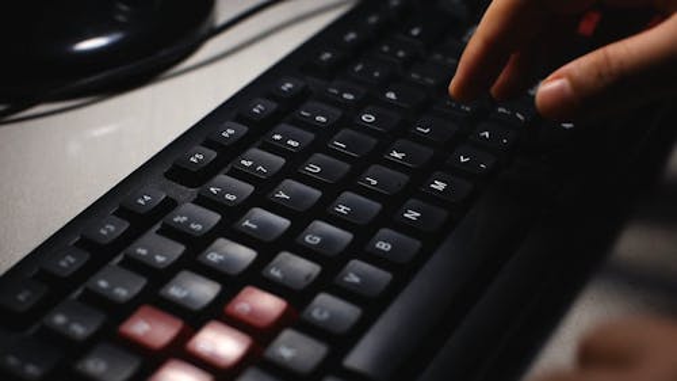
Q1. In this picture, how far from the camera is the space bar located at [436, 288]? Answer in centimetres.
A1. approximately 33.2 centimetres

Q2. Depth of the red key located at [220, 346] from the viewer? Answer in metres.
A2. approximately 0.310 metres

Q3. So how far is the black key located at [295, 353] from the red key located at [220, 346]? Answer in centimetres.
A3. approximately 1.9 centimetres

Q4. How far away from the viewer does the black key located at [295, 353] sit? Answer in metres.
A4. approximately 0.308 metres

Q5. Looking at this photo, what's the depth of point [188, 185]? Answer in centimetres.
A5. approximately 35.9 centimetres

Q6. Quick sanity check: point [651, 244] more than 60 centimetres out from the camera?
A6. no

